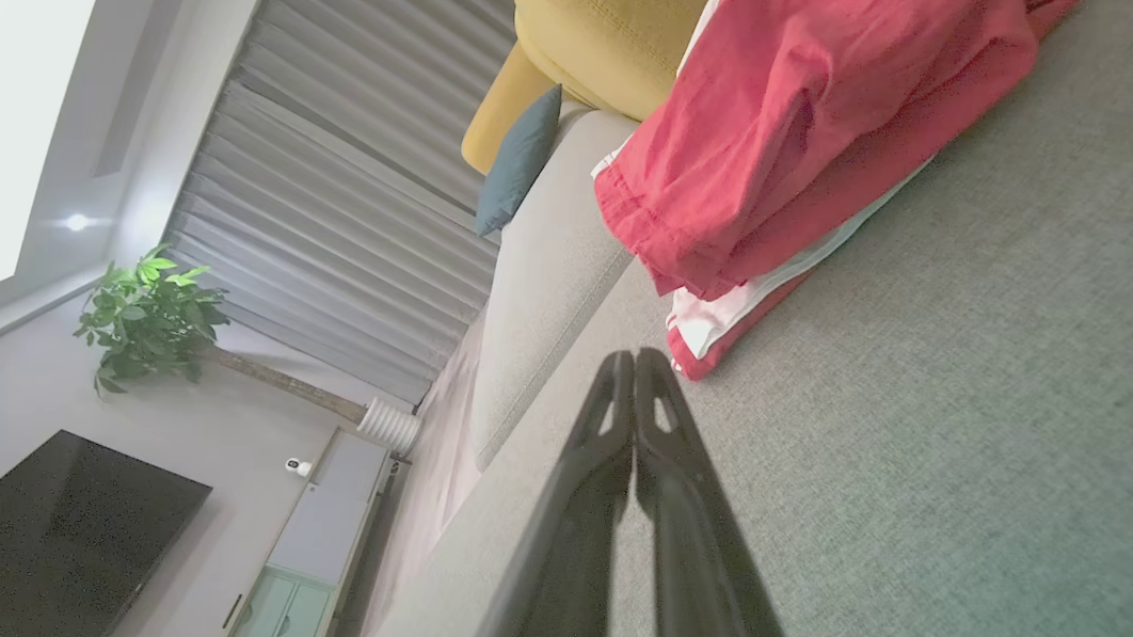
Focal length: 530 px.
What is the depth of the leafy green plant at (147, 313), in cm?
305.6
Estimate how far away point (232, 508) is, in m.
2.691
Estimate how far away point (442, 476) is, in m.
2.401
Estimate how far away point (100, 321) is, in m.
2.814
